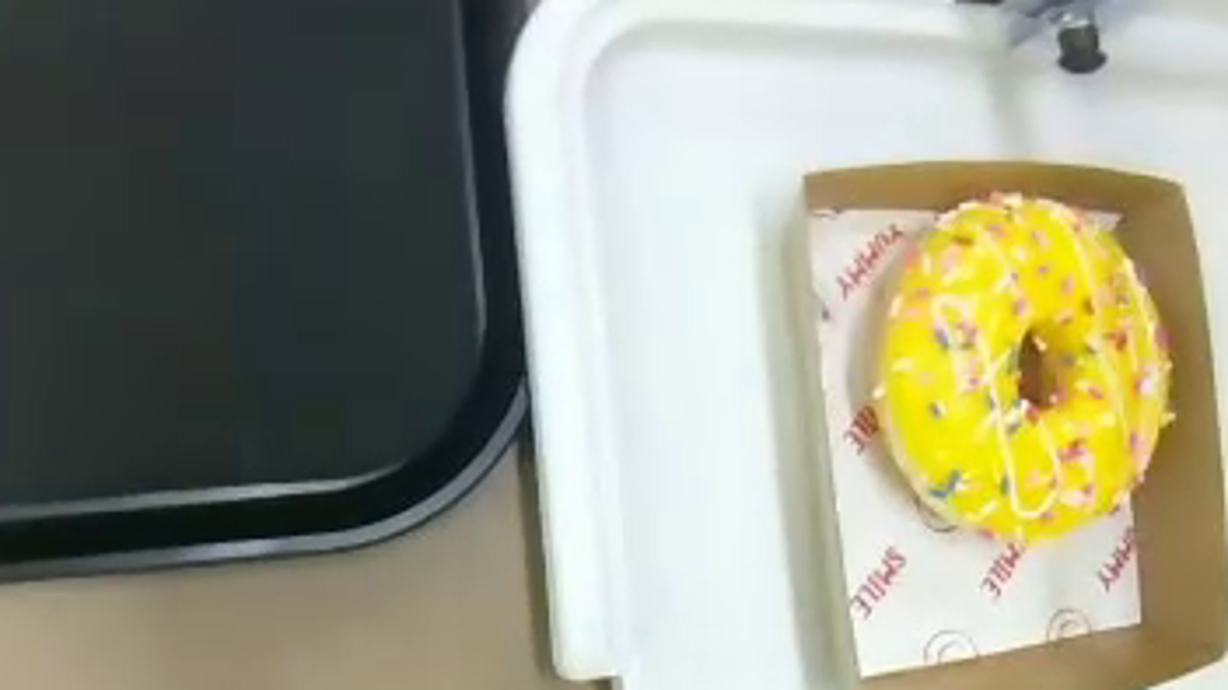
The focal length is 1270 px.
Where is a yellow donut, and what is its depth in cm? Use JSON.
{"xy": [970, 376], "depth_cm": 30.4}
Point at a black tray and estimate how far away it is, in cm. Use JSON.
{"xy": [22, 26], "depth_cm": 28.0}
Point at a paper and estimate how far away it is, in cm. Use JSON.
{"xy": [939, 593], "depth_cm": 34.0}
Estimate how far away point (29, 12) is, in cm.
28.0
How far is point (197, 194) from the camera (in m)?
0.292
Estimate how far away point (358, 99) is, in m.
0.302
